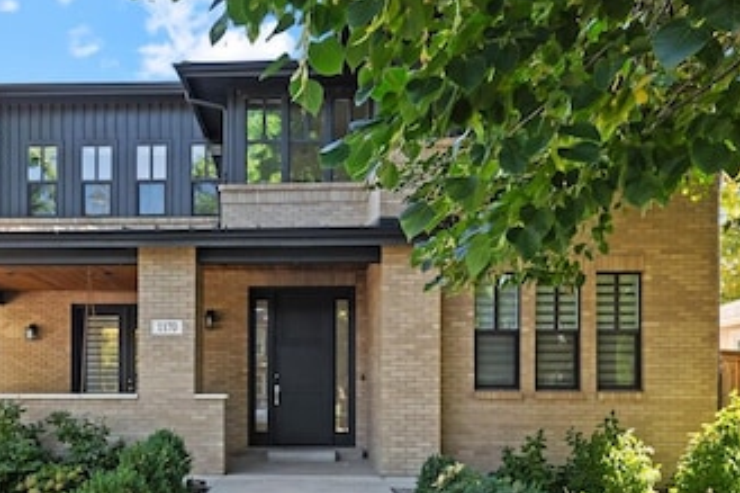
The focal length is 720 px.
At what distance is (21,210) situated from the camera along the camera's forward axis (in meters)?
14.6

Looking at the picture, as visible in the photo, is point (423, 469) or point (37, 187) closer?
point (423, 469)

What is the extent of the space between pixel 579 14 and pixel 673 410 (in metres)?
8.58

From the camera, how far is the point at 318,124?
37.6ft

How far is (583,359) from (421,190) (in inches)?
274

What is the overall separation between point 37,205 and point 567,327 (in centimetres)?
1103

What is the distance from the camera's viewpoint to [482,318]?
998 centimetres

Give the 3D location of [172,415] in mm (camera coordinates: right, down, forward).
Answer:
(-2655, 2249, 9235)

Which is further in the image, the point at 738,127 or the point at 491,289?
the point at 491,289

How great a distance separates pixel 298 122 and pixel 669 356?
248 inches

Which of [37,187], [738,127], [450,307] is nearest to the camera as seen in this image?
[738,127]

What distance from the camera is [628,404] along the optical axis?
9.97m

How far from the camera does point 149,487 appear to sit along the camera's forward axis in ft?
21.5

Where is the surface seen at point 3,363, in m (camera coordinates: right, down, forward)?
(-7.27, 2.32, 13.33)

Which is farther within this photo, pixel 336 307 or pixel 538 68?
pixel 336 307

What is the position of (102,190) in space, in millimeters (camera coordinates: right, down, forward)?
(-5783, -1212, 14816)

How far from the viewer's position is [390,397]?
9.41 metres

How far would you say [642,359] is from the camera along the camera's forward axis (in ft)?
33.1

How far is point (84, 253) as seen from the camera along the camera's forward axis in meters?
9.57

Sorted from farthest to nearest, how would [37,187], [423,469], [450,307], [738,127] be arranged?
[37,187] → [450,307] → [423,469] → [738,127]

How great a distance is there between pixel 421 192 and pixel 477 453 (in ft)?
22.3

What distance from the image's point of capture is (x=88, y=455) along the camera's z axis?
859 cm

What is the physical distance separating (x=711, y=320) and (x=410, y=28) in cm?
918
